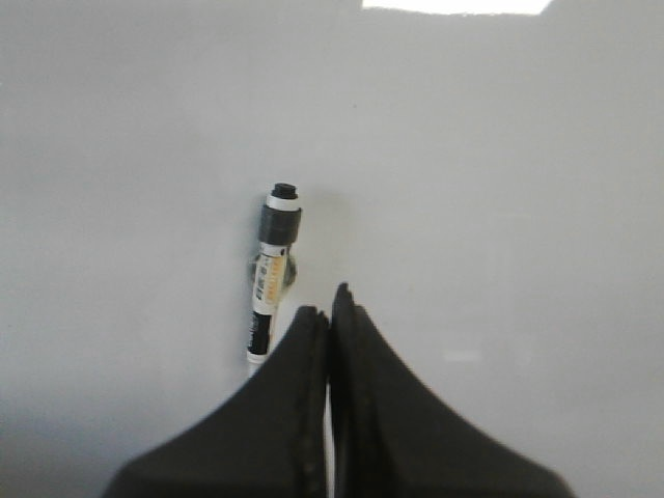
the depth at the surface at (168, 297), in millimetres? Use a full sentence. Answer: In camera coordinates, the surface at (168, 297) has a depth of 337 mm.
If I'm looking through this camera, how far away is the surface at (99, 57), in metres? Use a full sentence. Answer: The camera sees the surface at (99, 57) at a depth of 0.285 m.
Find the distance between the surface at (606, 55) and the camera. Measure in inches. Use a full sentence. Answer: From the viewpoint of this photo, the surface at (606, 55) is 11.5 in away.
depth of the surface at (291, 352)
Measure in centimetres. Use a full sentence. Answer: The surface at (291, 352) appears at a camera distance of 10.0 cm.
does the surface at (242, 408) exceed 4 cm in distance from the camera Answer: Yes
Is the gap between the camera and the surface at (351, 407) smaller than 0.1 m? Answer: Yes
